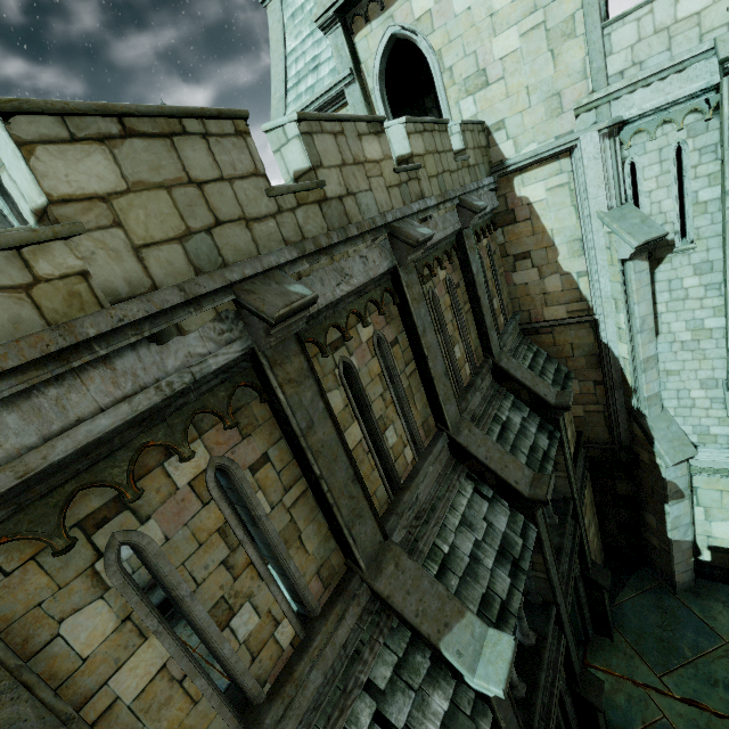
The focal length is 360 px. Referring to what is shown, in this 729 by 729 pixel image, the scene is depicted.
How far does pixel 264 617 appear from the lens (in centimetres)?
397

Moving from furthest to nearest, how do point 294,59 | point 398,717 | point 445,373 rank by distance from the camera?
1. point 294,59
2. point 445,373
3. point 398,717

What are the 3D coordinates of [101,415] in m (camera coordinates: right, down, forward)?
(-1.96, 0.38, 2.72)

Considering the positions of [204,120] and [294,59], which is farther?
[294,59]

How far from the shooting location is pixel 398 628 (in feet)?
17.0

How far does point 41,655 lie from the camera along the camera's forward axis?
8.41ft

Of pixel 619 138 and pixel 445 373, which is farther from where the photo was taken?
pixel 619 138

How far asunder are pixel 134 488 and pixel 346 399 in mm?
2837

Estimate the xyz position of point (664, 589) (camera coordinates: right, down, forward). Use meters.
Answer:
(10.56, 7.92, 12.83)

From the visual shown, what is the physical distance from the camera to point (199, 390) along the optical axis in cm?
351

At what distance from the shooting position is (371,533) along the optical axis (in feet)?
16.6

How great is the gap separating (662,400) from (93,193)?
45.7 feet

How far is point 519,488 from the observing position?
273 inches

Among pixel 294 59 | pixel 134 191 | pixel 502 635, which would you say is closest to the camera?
pixel 134 191

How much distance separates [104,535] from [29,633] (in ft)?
2.22

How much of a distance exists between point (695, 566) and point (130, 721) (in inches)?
654

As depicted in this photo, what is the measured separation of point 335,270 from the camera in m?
4.89

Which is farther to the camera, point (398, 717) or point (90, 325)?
point (398, 717)

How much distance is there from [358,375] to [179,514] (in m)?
2.92

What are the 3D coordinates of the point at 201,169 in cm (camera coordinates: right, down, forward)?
(-156, -187, 349)

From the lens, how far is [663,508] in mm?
11578

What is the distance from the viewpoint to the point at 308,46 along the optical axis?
12391 millimetres

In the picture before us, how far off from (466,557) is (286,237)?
5.86 m
